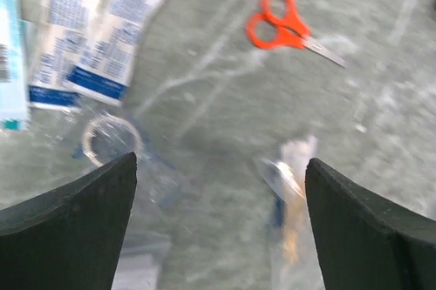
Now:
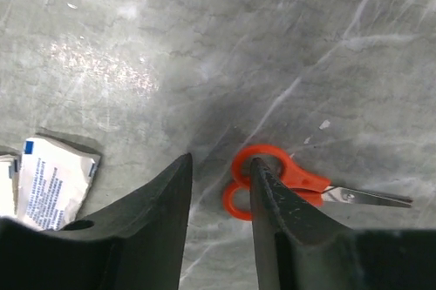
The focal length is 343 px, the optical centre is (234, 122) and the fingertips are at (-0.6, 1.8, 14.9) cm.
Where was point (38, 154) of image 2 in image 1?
out of view
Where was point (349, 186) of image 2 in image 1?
[314, 38]
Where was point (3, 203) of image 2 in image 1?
out of view
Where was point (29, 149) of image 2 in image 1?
out of view
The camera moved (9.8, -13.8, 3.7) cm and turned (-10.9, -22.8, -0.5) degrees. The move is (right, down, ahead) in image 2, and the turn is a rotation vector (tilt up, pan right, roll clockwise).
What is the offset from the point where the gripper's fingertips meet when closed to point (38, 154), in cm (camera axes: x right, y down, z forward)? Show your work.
Same point in image 1: out of view, so can't triangulate
Depth ≈ 14.0 cm
Right of the camera = (x − centre x) × depth / focal length = (38 − 234) × 14.0 / 343 = -8.0 cm
Down from the camera = (y − centre y) × depth / focal length = (154 − 122) × 14.0 / 343 = 1.3 cm
Offset = (right, down, depth) − fingertips = (-8.0, 1.3, 14.0) − (-0.6, 1.8, 14.9) = (-7.4, -0.5, -0.9) cm
If I closed now, would that point be between the fingertips? no
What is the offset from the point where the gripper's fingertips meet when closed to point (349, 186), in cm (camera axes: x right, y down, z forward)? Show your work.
Same point in image 1: (314, 38)
Lens distortion: small
Without the rotation = (314, 38) rotated by (10.9, 22.8, 0.5) degrees = (499, -62)
Disparity in y = -62 − 186 = -248 px
Pixels from centre = -62 − 122 = -184 px
Depth = (focal length × move down − pixels from centre × move ahead) / disparity = (343 × (-13.8) − (-184) × 3.7) / (-248) = (-4733.4 − (-680.8)) / (-248) = -4052.6 / (-248) = 16.3 cm
Right of the camera = (x − centre x) × depth / focal length = (349 − 234) × 16.3 / 343 = 5.5 cm
Down from the camera = (y − centre y) × depth / focal length = (186 − 122) × 16.3 / 343 = 3.0 cm
Offset = (right, down, depth) − fingertips = (5.5, 3.0, 16.3) − (-0.6, 1.8, 14.9) = (6.1, 1.2, 1.4) cm
If I closed now, would that point be between the fingertips? no
